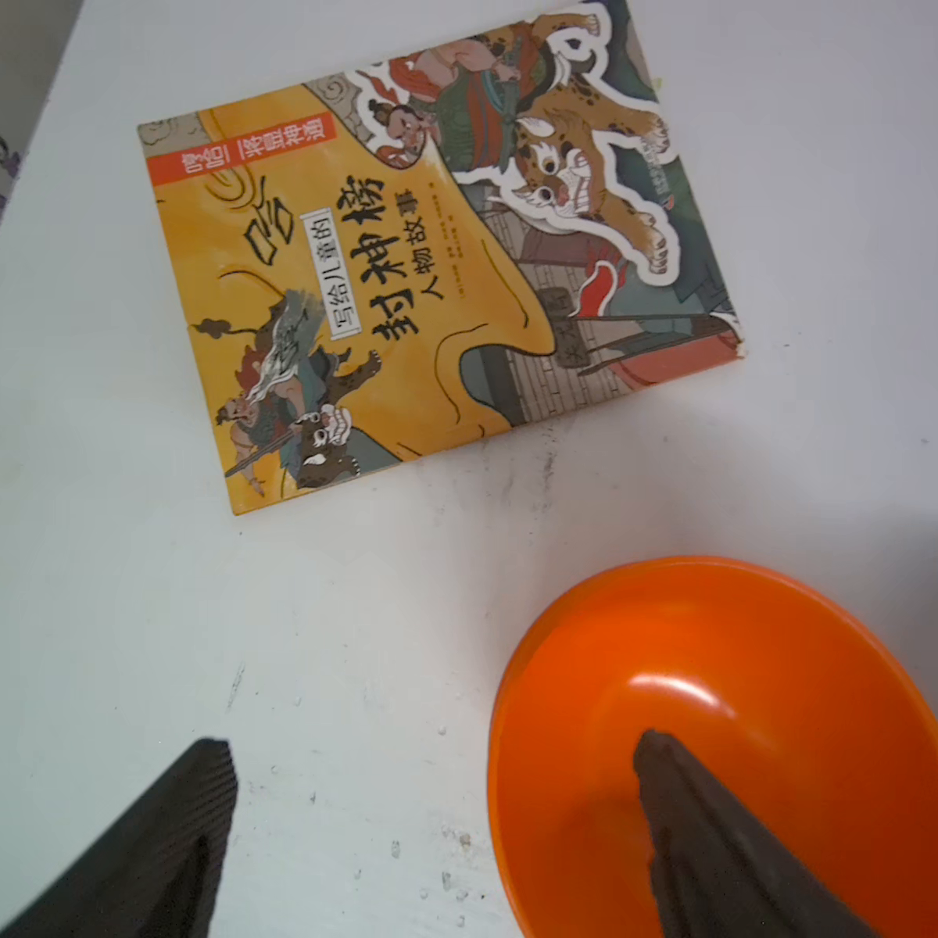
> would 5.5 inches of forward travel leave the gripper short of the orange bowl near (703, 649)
No
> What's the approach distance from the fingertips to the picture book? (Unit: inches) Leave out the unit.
7.3
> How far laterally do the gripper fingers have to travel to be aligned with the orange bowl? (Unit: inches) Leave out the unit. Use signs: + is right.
+3.4
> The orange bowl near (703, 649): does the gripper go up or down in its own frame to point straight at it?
down
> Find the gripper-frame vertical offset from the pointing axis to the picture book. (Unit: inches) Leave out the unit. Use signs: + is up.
+2.3
